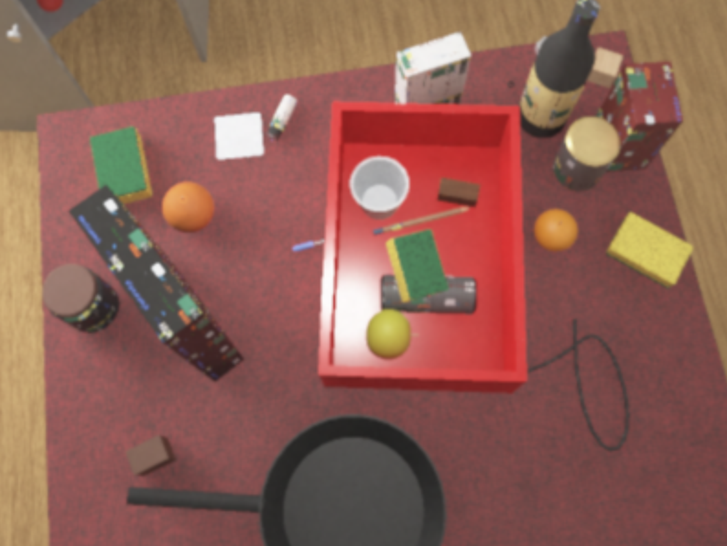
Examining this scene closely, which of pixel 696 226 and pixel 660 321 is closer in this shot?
pixel 660 321

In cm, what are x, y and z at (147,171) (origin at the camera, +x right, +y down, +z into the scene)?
(-32.9, -15.5, 127.2)

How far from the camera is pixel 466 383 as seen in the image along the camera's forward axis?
3.618ft

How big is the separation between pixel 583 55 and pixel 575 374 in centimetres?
43.4

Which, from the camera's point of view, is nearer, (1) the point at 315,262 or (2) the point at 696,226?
(1) the point at 315,262

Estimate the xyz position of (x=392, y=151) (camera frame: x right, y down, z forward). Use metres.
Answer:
(0.045, -0.186, 1.273)

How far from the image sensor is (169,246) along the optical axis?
1243 millimetres

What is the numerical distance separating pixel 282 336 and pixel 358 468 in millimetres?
209

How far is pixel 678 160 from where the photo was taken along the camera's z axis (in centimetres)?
202.2

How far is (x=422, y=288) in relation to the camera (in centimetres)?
111.4

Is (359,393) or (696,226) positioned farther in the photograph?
(696,226)

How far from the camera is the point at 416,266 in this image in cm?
111.5

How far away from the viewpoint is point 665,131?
1.12 meters

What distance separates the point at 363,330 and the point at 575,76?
17.86 inches

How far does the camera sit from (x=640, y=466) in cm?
115.1

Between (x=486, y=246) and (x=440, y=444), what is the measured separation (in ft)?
0.95

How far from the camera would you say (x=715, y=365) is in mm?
1184
